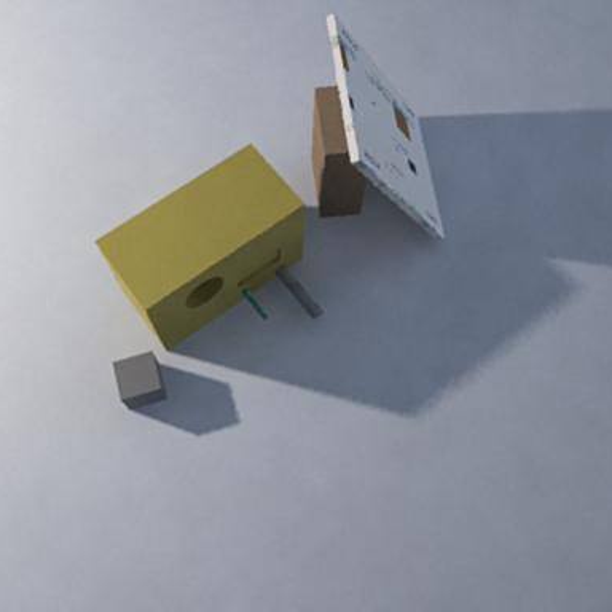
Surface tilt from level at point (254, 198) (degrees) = 0
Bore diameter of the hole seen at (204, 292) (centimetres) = 3.8
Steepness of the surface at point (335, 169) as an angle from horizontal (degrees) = 90
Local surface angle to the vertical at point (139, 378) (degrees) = 90
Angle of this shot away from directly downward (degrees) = 23
